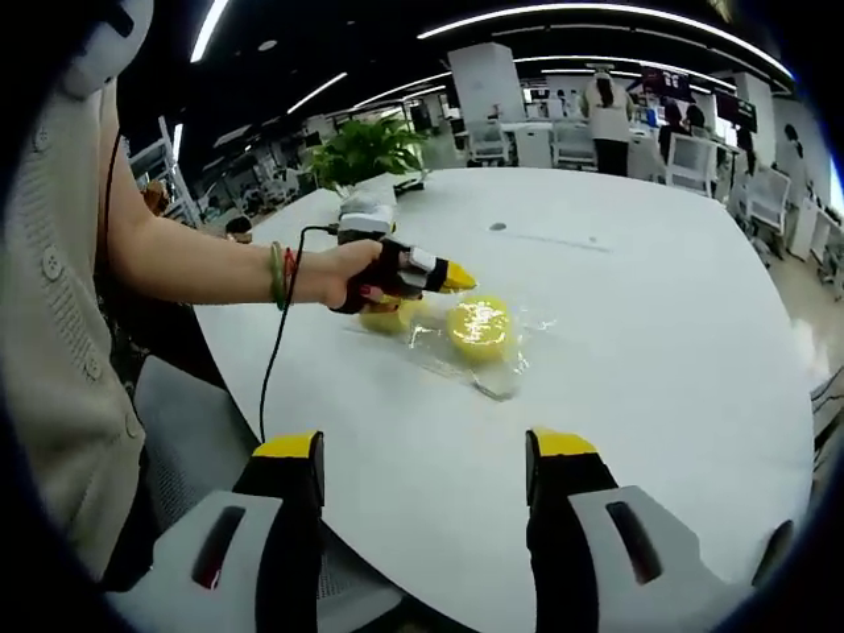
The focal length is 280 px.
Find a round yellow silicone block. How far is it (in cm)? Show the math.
Location: (479, 322)
Endpoints: (449, 329), (511, 329)
Apparent size = 511 − 449 = 62 px
True size ≈ 7.4 cm
Distance from the camera = focal length × true size ÷ apparent size = 280 × 7.4 ÷ 62 = 33.4 cm
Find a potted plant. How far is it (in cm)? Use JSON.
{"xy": [367, 150], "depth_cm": 71.3}
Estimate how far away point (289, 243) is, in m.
0.944
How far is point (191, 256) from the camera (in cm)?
20.9
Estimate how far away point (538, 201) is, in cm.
67.2
